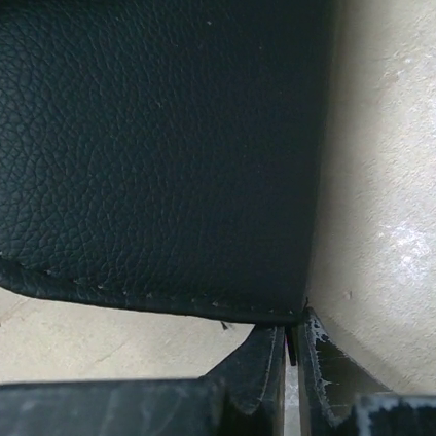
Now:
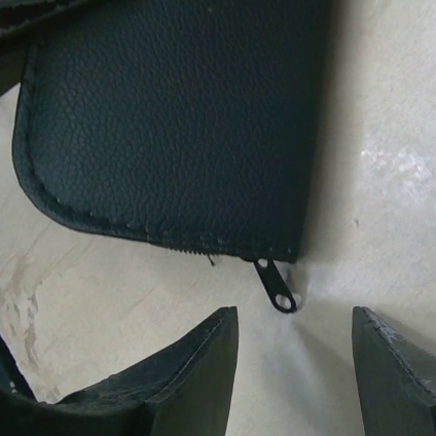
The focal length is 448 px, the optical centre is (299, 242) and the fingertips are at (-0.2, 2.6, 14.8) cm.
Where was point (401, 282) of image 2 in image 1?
[393, 362]
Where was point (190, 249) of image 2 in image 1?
[178, 313]
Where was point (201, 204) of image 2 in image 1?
[194, 258]
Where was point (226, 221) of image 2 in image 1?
[224, 279]
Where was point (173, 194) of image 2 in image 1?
[161, 246]
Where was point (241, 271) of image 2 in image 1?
[222, 333]
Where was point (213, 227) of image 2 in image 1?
[208, 287]
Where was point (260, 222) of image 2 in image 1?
[263, 280]
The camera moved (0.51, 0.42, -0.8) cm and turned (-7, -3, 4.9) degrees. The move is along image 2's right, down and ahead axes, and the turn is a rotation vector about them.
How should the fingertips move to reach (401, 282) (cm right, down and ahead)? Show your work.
In image 1: (393, 362)
Lens distortion: small
Corrected for the turn = (393, 362) rotated by (7, 3, -4.9) degrees = (423, 297)
Disparity in x = 423 − 401 = 22 px
Pixels from centre = 423 − 299 = 124 px
Depth = (focal length × move right − pixels from centre × move ahead) / disparity = (448 × 0.51 − 124 × (-0.8)) / 22 = (228.48 − (-99.2)) / 22 = 327.68 / 22 = 14.9 cm
Right of the camera = (x − centre x) × depth / focal length = (401 − 299) × 14.9 / 448 = 3.4 cm
Down from the camera = (y − centre y) × depth / focal length = (282 − 242) × 14.9 / 448 = 1.3 cm
From the fingertips = (right, down, depth) − fingertips = (3.4, 1.3, 14.9) − (-0.2, 2.6, 14.8) = (3.6, -1.3, 0.1) cm
Would the fingertips close on that exact spot? maybe
